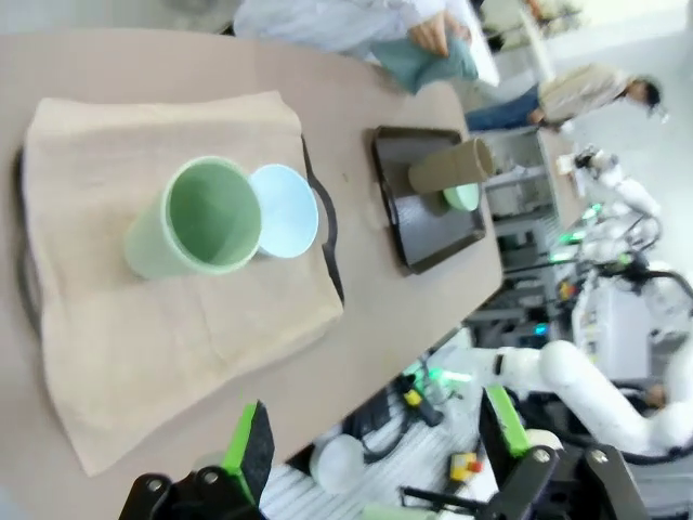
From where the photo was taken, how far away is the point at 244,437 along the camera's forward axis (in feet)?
0.353

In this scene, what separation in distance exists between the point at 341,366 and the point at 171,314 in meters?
0.280

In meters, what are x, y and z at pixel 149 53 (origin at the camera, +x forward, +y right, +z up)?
(0.394, -0.242, 0.261)

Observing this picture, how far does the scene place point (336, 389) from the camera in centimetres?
56.9

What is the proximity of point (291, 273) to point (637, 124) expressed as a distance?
4855 mm

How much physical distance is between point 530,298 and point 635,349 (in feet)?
2.944

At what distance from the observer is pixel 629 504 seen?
0.202 ft

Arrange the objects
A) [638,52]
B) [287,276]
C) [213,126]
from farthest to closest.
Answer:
[638,52] → [287,276] → [213,126]

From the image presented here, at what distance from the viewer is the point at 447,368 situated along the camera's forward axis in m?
1.027

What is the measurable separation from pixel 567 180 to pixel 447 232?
2021mm

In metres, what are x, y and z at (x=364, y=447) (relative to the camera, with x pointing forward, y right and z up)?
(0.791, 0.039, -0.394)

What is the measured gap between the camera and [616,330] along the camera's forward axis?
2.199 meters

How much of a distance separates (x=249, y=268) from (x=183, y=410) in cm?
19.0

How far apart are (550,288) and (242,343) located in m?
2.263

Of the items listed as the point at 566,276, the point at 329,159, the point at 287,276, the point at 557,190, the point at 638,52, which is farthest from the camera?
the point at 638,52

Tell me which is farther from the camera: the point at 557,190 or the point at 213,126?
the point at 557,190

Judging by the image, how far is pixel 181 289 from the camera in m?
0.408

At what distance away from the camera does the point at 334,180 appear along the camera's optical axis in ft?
2.012

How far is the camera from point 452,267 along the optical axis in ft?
2.833

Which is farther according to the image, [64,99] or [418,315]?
[418,315]

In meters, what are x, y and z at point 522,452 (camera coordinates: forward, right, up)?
(0.090, 0.047, -0.050)

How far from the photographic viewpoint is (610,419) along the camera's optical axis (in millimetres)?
747
